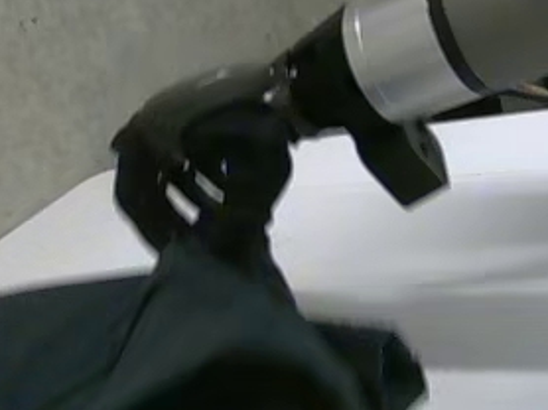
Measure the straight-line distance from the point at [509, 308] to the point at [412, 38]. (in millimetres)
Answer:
Roughly 190 mm
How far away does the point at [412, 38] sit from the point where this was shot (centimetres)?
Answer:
Roughly 32.8 cm
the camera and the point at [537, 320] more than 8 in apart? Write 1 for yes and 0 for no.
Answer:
1
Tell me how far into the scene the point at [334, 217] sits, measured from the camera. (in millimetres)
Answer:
Roughly 630 mm
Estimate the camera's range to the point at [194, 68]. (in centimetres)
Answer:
Roughly 119.4 cm
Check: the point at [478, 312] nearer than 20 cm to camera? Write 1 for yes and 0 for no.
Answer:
0
